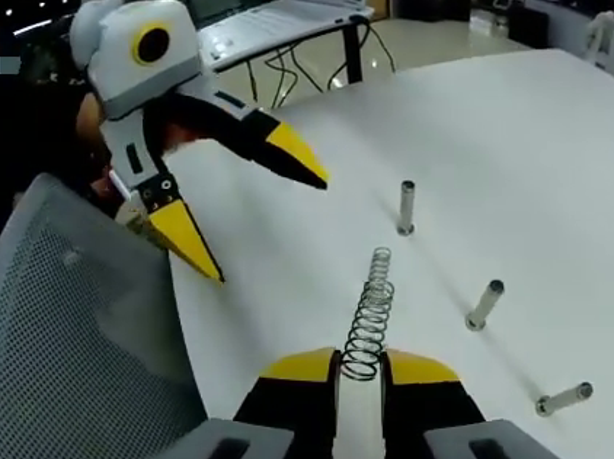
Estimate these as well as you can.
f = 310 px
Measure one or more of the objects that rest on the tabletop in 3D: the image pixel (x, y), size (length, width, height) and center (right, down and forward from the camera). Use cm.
1. metal bolt: [546, 405]; [1.8, 1.0, 5.7]; [16.1, 11.8, 12.6] cm
2. metal bolt: [476, 318]; [1.4, 0.9, 5.8]; [12.2, 5.9, 18.8] cm
3. metal bolt: [405, 224]; [1.1, 0.7, 5.8]; [8.8, -1.5, 26.3] cm

